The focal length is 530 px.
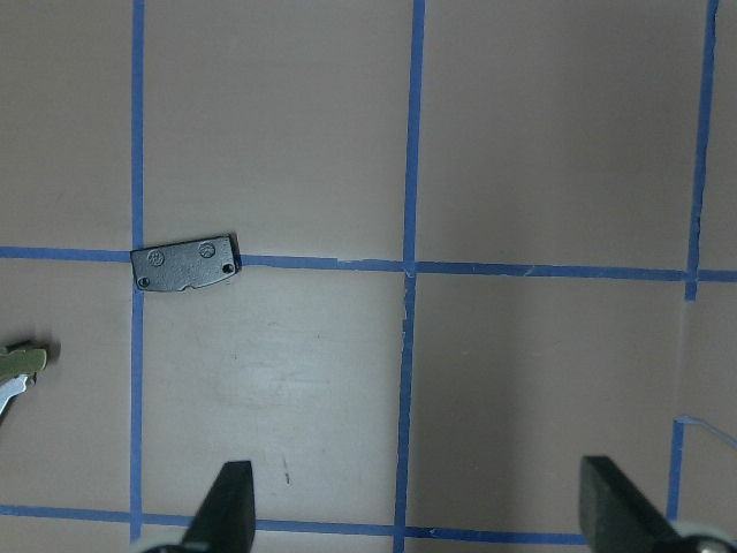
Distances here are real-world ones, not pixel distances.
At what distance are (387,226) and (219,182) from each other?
5.95 inches

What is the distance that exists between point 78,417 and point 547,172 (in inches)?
18.49

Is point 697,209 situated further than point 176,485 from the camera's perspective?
No

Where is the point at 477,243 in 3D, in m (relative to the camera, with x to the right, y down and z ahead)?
(0.092, -0.030, 0.462)

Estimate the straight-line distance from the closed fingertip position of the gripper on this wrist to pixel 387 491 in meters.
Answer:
0.346

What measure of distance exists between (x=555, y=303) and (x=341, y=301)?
186 millimetres

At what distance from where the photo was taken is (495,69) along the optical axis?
1.482ft

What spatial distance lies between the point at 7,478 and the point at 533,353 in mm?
493

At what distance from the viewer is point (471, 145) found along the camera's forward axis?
457 mm

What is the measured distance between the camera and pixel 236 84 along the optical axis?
0.459 meters

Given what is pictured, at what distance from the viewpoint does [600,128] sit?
0.453m

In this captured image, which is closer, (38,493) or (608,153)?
(608,153)

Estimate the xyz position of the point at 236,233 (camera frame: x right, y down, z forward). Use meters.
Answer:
(-0.118, -0.040, 0.468)

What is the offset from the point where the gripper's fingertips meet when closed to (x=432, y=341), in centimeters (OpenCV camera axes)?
(4.1, -0.2, 30.9)

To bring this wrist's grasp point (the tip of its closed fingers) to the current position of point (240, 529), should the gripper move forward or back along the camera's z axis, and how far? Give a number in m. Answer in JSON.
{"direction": "back", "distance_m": 0.028}

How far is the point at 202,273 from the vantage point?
46.1cm

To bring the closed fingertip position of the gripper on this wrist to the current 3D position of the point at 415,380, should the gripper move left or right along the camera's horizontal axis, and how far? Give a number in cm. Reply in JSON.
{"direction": "right", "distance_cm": 2.6}

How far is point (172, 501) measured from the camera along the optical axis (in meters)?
0.486

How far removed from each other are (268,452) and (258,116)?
0.972 feet

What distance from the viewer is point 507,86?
452 mm

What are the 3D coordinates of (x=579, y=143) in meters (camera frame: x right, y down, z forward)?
(0.177, -0.115, 0.454)

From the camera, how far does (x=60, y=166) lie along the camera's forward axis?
46.8cm

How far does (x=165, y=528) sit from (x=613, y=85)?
555 millimetres

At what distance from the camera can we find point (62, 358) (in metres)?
0.480
